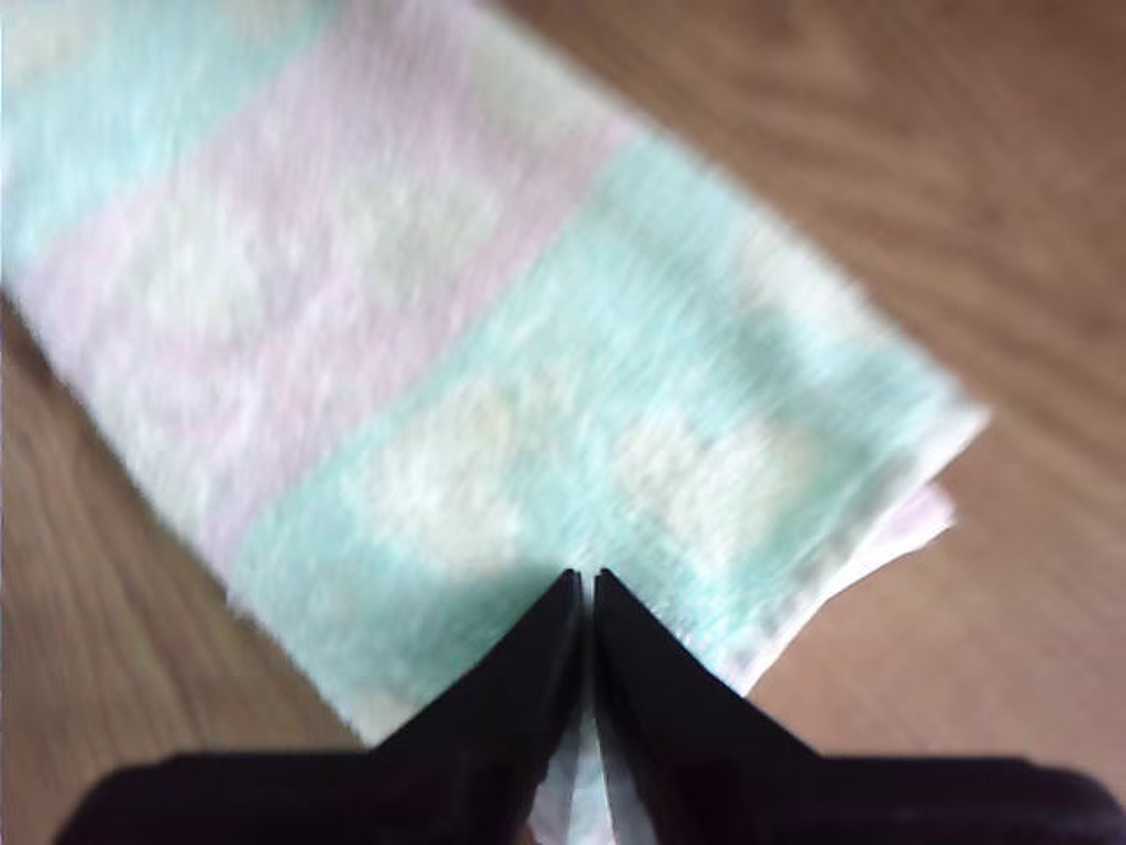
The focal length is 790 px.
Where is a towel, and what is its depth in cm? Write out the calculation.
Location: (442, 352)
Edge pixels: (197, 551), (623, 107)
Size in pixels = √((623 − 197)² + (551 − 107)²) = 615 px
Actual size ≈ 12.9 cm
Depth = focal length × actual size ÷ size in pixels = 790 × 12.9 ÷ 615 = 16.6 cm
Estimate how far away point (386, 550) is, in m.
0.15
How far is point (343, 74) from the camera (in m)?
0.18
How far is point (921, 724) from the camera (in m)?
0.14
